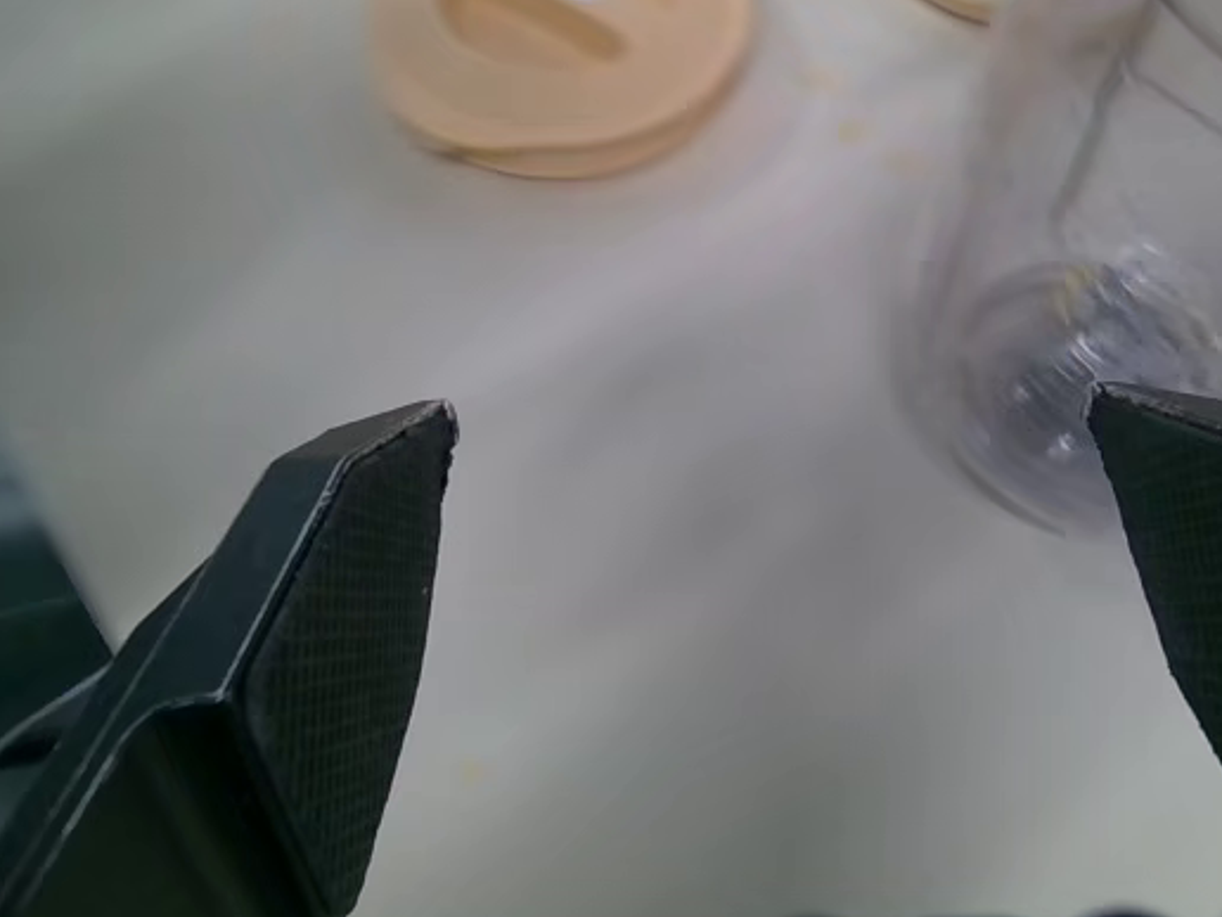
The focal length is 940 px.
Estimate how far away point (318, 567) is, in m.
0.066
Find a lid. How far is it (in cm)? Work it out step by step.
Pixel: (562, 24)
Opposite edges: (372, 28), (751, 28)
Size in pixels = 751 − 372 = 379 px
Actual size ≈ 12.5 cm
Distance = focal length × actual size / size in pixels = 940 × 12.5 / 379 = 31.0 cm
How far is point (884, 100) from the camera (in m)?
0.321
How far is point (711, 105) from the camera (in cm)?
31.6
